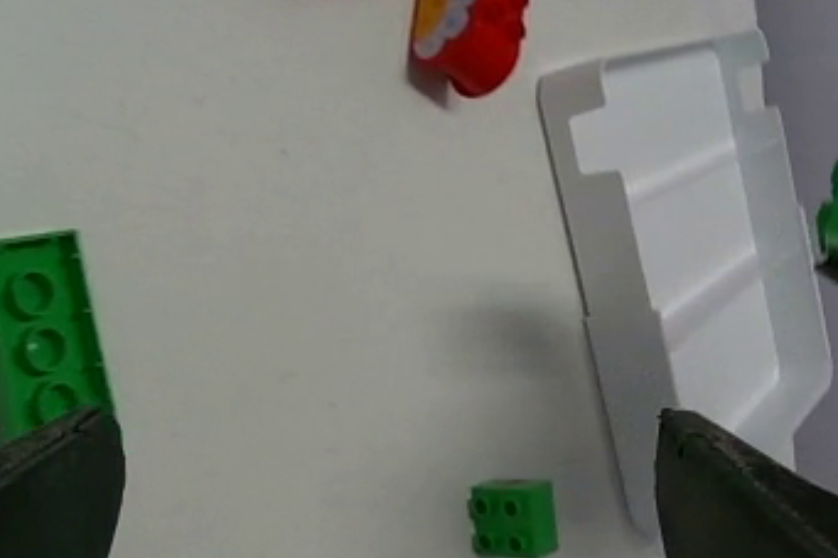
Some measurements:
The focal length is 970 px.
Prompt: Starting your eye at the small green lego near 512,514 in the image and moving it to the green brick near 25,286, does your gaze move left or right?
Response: Left.

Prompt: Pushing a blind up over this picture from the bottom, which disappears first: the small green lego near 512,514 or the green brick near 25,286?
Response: The small green lego.

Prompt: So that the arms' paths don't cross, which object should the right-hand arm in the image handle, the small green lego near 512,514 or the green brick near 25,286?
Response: The small green lego.

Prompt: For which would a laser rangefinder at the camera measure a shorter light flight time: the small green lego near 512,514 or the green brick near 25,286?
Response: The green brick.

